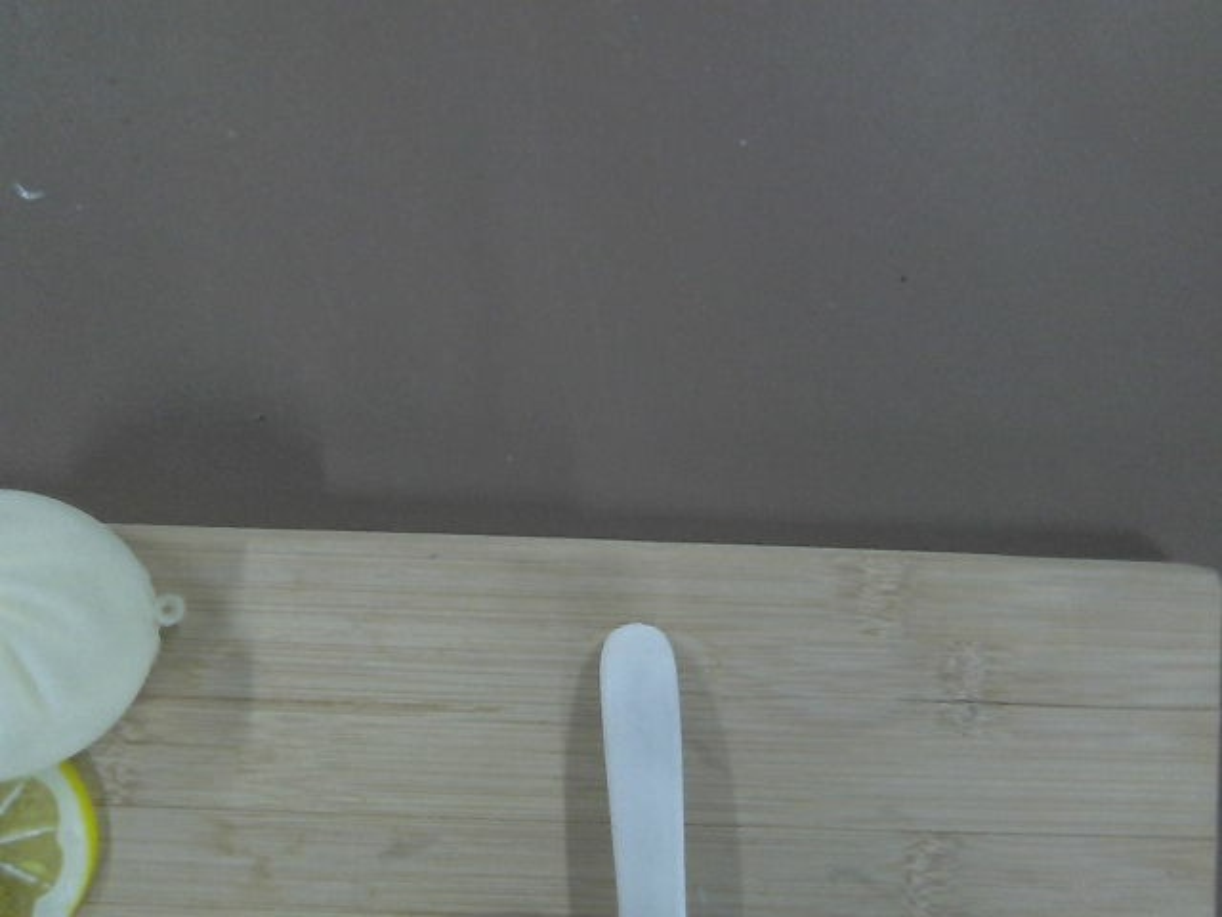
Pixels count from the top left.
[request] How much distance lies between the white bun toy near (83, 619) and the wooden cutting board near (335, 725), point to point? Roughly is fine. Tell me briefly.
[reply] I'd say 2 in.
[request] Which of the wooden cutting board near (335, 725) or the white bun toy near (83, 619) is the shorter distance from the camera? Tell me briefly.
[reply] The white bun toy.
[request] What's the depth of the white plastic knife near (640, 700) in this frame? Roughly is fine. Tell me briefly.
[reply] Close to 8 in.
